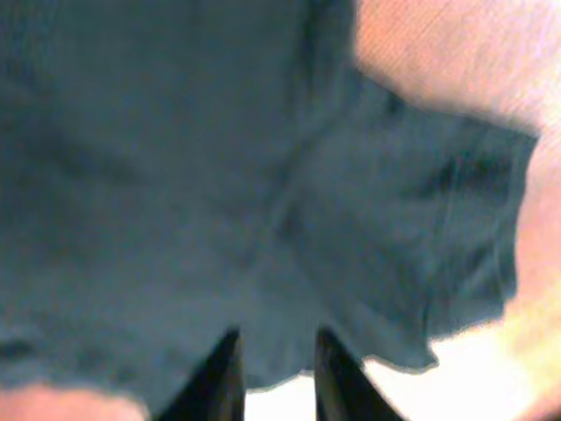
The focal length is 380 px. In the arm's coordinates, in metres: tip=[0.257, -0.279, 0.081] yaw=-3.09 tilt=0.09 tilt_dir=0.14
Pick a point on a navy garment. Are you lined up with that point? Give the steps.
Navy garment: pixel (179, 186)
Going straight down, the gripper lands at: (298, 198)
Gap right in the image ~ -0.055 m
Gap up in the image ~ 0.005 m
Image right, in the arm's axes = (cos(yaw), sin(yaw)) = (cos(-3.09), sin(-3.09)) = (-0.999, -0.052)
Image up, in the arm's axes = (-sin(yaw), cos(yaw)) = (0.052, -0.999)
Move = gap right * image right + gap up * image up = -0.055 * (-0.999, -0.052) + 0.005 * (0.052, -0.999) = (0.055, -0.002) m
Target = tip + move = (0.257, -0.279) + (0.055, -0.002) = (0.312, -0.281) m
Distance to move = sqrt(0.055**2 + (-0.002)**2) = 0.055 m
Lined up (within 0.02 m)? 0.055 >= 0.02, so no
